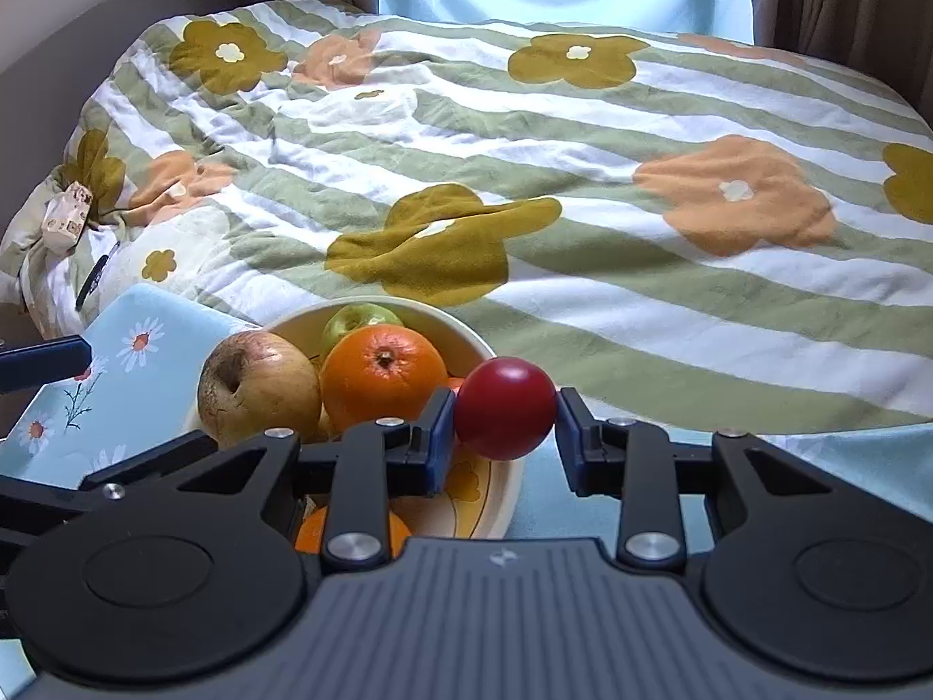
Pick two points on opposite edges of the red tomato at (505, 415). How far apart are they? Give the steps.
True span ~ 2.9 cm
Edges: (505, 357), (505, 459)
Apparent span = 459 - 357 = 102 px
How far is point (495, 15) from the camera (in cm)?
138.5
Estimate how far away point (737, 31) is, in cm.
119.6
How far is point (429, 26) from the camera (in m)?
1.12
